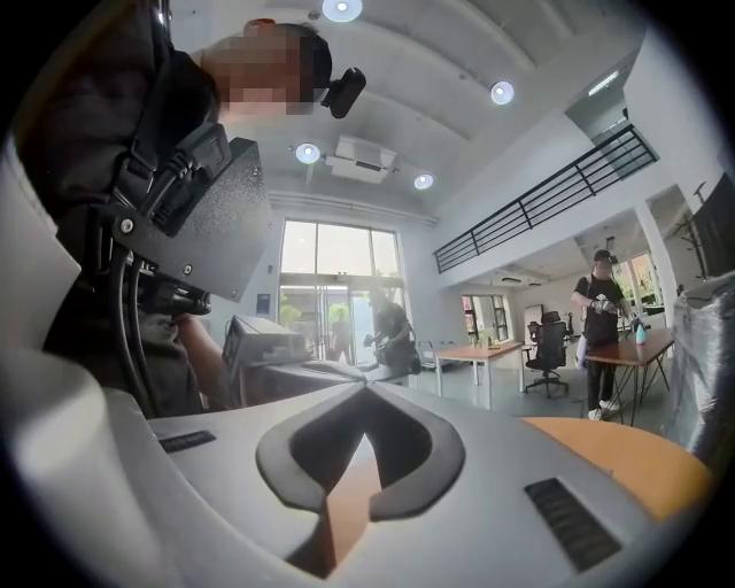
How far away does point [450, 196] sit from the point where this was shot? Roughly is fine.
Approx. 566 centimetres.
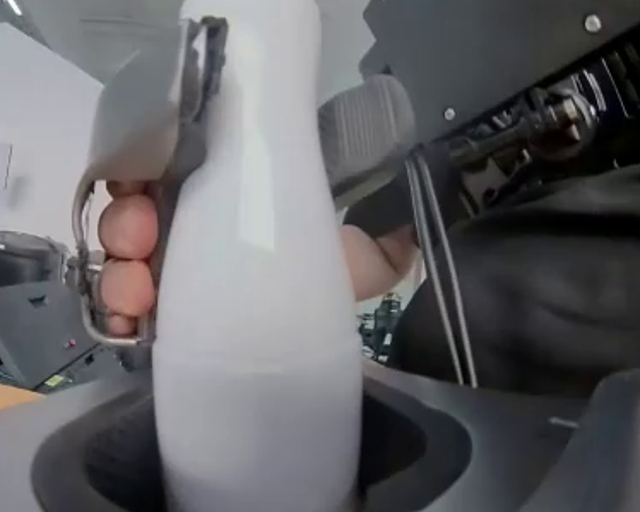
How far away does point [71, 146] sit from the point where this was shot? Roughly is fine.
Approx. 186 centimetres.
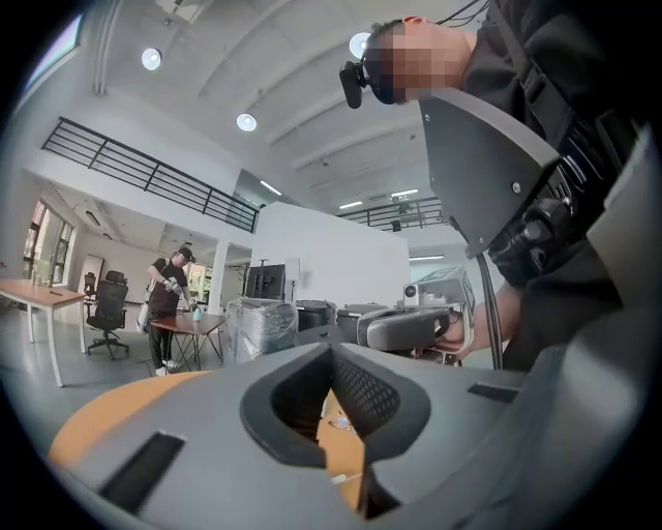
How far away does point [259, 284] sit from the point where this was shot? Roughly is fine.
Approx. 366 centimetres.
